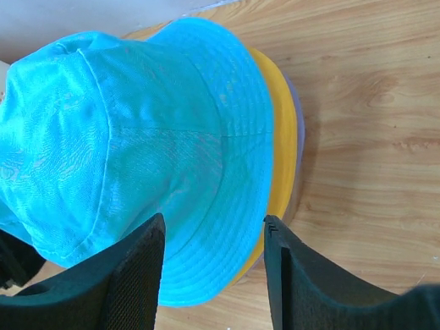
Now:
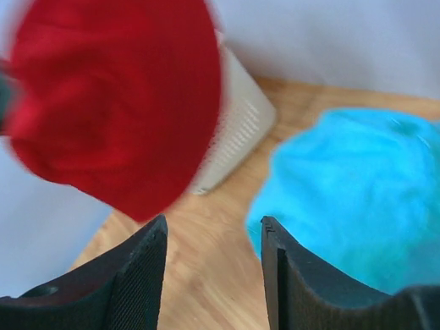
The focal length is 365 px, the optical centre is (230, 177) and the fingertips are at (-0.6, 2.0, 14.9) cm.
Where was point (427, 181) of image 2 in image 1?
[96, 90]
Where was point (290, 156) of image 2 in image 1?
out of view
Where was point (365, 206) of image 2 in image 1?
[55, 142]
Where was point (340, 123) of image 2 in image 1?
[15, 69]
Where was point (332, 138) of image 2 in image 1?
[14, 89]
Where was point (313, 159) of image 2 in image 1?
[8, 120]
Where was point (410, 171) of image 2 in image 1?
[79, 87]
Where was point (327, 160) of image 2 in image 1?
[18, 114]
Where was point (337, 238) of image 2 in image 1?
[43, 188]
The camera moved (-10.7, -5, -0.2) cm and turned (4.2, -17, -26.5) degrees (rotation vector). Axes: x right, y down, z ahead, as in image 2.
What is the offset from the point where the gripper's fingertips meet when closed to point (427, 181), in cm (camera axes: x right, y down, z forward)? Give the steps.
In image 1: (96, 90)
Lens distortion: small
With the camera's turn undone = (96, 90) rotated by (-4.2, 17, 26.5) degrees = (250, 97)
Disparity in x = 250 - 427 = -177 px
Pixels from centre = 250 - 230 = 20 px
Depth = (focal length · move right - pixels from centre · move ahead) / disparity = (365 · (-10.7) - 20 · (-0.2)) / (-177) = (-3905.5 - (-4)) / (-177) = -3901.5 / (-177) = 22.0 cm
Right of the camera ≈ 12.0 cm
Down from the camera ≈ 0.3 cm
From the fingertips = (right, down, depth) - fingertips = (12.0, 0.3, 22.0) - (-0.6, 2.0, 14.9) = (12.6, -1.7, 7.1) cm
Between the fingers? no
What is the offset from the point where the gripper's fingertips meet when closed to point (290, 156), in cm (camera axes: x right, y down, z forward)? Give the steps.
In image 1: out of view, so can't triangulate
Estimated depth ≈ 28.8 cm
Right of the camera = (x - centre x) · depth / focal length = (290 - 230) · 28.8 / 365 = 4.7 cm
Down from the camera = (y - centre y) · depth / focal length = (156 - 177) · 28.8 / 365 = -1.7 cm
From the fingertips = (right, down, depth) - fingertips = (4.7, -1.7, 28.8) - (-0.6, 2.0, 14.9) = (5.3, -3.7, 13.9) cm
Between the fingers? no
